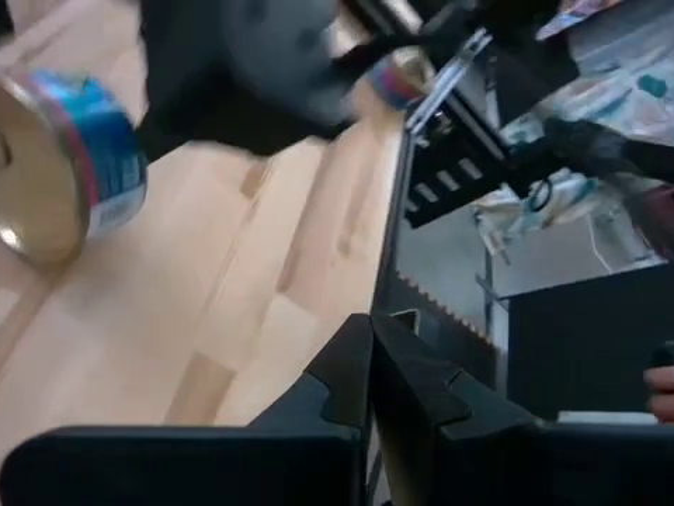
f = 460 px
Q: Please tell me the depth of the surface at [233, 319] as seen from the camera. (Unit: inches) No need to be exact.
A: approx. 12 inches
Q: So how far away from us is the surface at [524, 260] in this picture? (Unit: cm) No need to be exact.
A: approx. 301 centimeters
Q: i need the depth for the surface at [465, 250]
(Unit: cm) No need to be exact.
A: approx. 258 centimeters
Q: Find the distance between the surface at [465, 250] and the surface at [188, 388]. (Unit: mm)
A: approx. 2454 millimeters
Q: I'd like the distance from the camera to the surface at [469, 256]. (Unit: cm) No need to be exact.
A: approx. 258 centimeters
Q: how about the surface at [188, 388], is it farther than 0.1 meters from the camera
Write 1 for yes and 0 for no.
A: 1
